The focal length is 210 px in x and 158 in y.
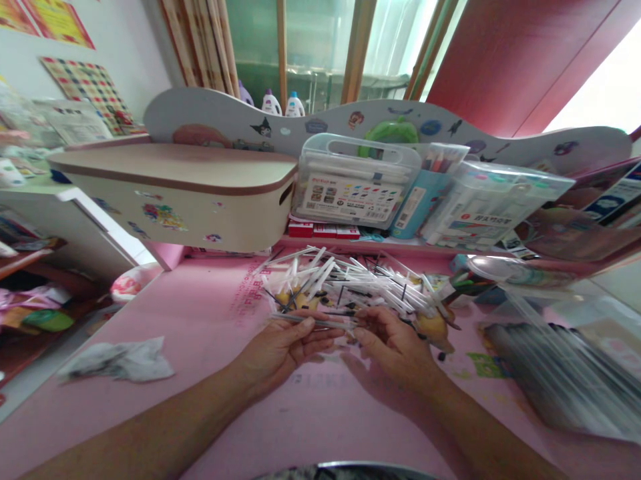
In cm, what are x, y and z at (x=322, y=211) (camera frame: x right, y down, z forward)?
(0.3, -5.9, 32.6)

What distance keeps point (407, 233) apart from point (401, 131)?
203mm

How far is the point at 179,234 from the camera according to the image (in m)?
0.261

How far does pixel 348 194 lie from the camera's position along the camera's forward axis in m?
0.302

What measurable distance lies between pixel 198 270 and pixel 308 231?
0.285 meters

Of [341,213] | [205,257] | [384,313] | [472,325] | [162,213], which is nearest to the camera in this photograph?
[162,213]

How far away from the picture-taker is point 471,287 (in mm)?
364

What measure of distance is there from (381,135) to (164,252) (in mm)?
464

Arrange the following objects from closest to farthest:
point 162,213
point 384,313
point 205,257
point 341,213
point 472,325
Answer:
point 162,213
point 384,313
point 341,213
point 472,325
point 205,257

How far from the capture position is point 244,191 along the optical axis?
206mm

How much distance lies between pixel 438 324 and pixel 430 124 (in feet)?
1.411

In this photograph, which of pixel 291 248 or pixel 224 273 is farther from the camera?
pixel 291 248

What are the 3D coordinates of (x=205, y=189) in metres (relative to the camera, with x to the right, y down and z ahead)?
(-0.110, -0.065, 0.199)

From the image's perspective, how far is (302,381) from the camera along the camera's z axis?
282 millimetres

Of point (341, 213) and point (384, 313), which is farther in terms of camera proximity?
point (341, 213)

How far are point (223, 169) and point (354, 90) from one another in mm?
2390

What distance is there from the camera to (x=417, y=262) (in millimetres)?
509

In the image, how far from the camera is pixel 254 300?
0.386 meters

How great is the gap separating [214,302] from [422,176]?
0.437m

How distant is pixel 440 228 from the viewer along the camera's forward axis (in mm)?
311

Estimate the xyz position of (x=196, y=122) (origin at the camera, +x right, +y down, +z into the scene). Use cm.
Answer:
(-18.5, -23.4, 30.6)

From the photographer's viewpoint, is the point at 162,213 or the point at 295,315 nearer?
the point at 162,213

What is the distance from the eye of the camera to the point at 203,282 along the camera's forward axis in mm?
418
